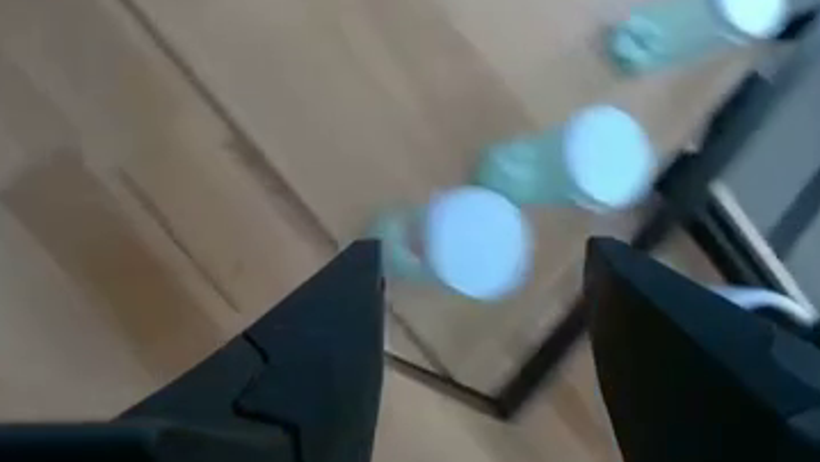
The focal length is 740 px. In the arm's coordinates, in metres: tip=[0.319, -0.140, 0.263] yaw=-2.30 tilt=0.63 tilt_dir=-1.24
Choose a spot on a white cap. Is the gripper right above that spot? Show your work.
White cap: pixel (480, 241)
Where the gripper would land: (263, 272)
Error right in the image ~ 0.025 m
Error up in the image ~ 0.006 m
Image right, in the arm's axes = (cos(yaw), sin(yaw)) = (cos(-2.30), sin(-2.30)) = (-0.666, -0.746)
Image up, in the arm's axes = (-sin(yaw), cos(yaw)) = (0.746, -0.666)
Move = error right * image right + error up * image up = 0.025 * (-0.666, -0.746) + 0.006 * (0.746, -0.666) = (-0.012, -0.023) m
New position = tip + move = (0.319, -0.140) + (-0.012, -0.023) = (0.307, -0.163) m
Length of the move = sqrt((-0.012)**2 + (-0.023)**2) = 0.026 m
Lined up (within 0.02 m)? 0.026 >= 0.02, so no
